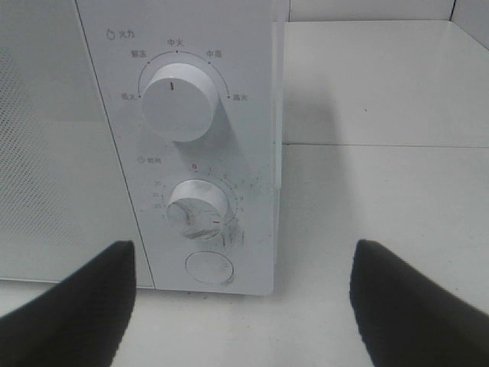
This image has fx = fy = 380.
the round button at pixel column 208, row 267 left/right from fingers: 24 millimetres to the left.
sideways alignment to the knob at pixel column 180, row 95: 29 millimetres to the left.
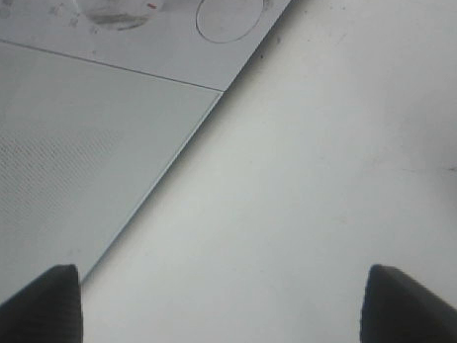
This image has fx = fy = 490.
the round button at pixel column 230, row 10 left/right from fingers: 8 millimetres to the right.
